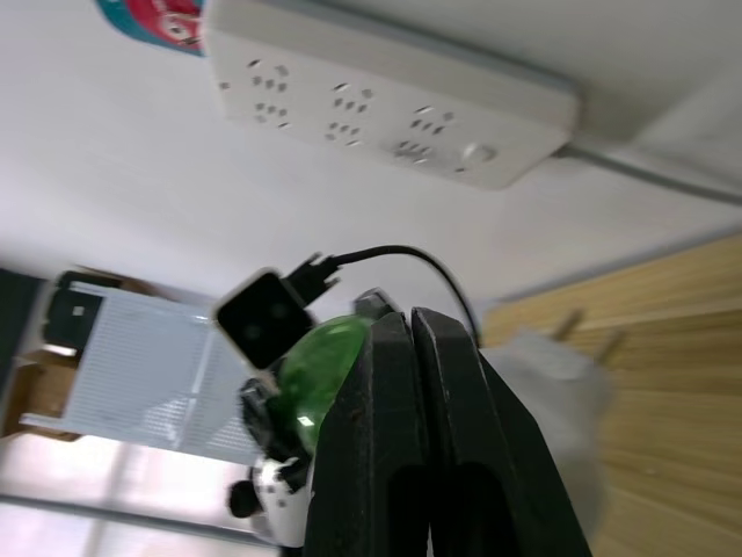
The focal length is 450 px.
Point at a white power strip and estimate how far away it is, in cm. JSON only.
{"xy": [383, 98], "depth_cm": 21.7}
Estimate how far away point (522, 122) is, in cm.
21.5
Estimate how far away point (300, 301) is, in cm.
24.4
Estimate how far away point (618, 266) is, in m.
0.45
